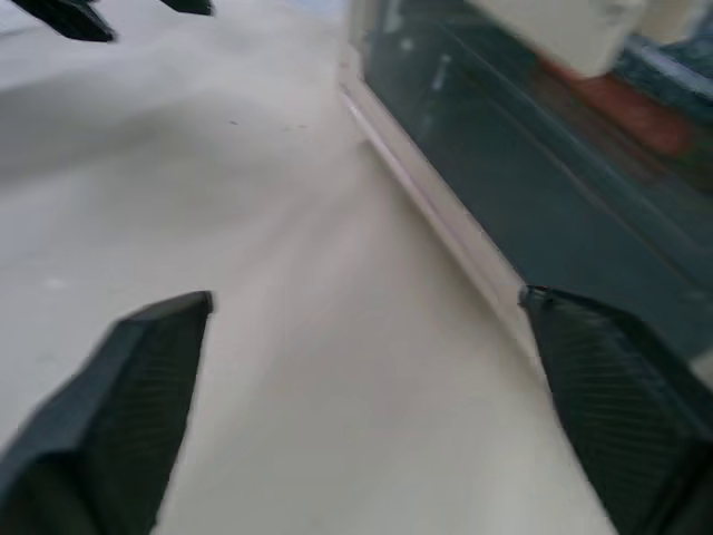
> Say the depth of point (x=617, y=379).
6.7 centimetres
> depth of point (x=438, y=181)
23.9 centimetres
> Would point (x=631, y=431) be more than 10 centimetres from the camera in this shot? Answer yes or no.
No
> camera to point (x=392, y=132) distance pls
26.8 centimetres
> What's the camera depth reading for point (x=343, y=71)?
28.8 centimetres
